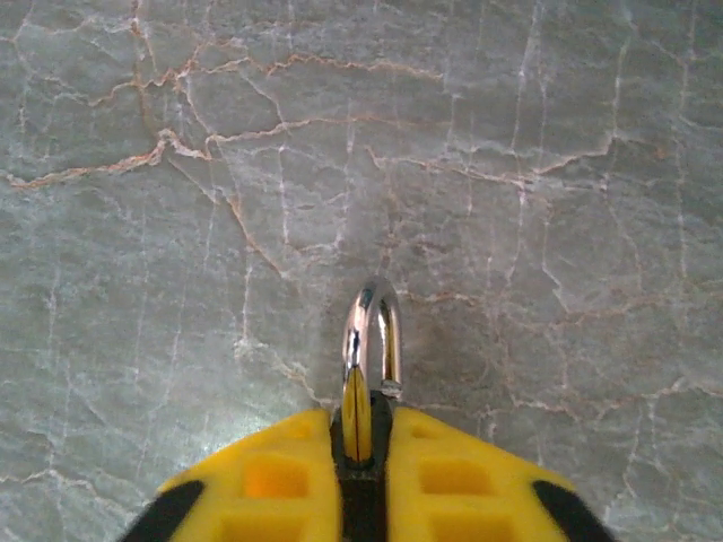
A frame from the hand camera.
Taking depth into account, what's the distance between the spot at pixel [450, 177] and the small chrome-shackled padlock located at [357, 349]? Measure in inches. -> About 2 in.
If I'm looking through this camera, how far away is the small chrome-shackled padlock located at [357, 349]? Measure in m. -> Maybe 0.09 m.
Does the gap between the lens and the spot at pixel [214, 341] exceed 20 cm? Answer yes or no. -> no
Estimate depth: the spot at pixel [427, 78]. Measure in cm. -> 10 cm, roughly.
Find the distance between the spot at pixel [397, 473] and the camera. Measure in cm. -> I'd say 7 cm.
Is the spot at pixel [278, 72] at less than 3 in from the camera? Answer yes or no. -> no
